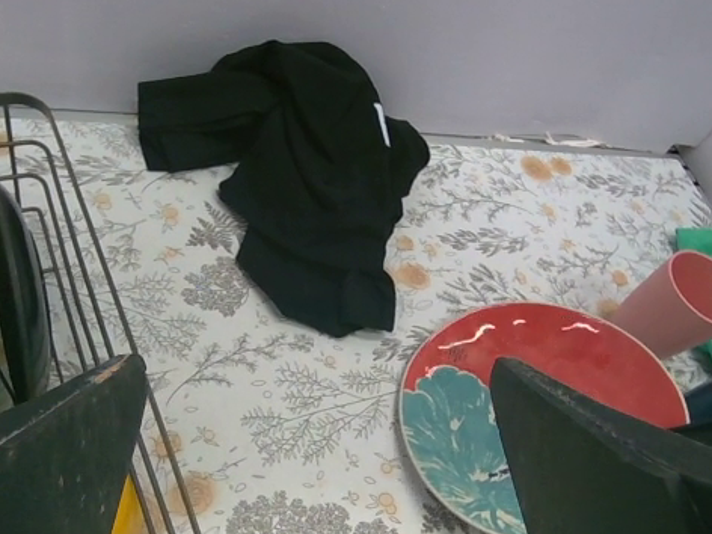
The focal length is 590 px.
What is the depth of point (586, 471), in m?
0.10
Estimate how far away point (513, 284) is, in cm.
58.9
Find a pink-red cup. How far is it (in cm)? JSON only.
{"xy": [691, 300], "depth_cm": 53.5}
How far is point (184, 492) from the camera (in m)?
0.40
